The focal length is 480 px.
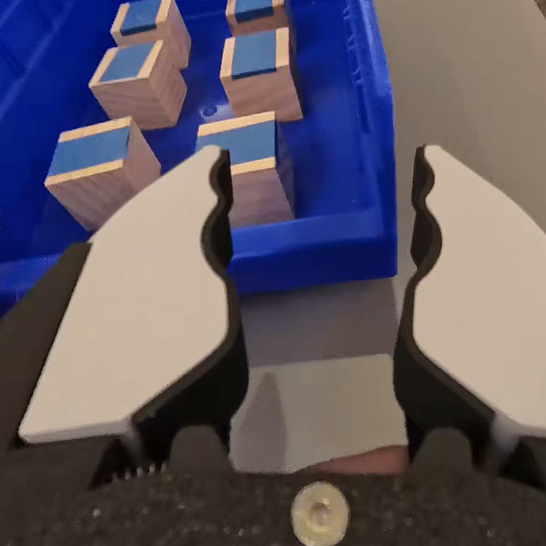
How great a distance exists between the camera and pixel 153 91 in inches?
10.81

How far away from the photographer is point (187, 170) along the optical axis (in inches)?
4.43

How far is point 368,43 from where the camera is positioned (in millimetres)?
137

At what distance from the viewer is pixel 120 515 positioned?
57mm

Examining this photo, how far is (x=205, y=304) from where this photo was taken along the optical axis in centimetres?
8.2

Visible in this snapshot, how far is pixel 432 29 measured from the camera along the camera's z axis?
0.288m

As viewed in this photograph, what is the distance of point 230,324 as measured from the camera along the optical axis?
7.9cm

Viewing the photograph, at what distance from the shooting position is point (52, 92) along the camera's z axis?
11.61 inches
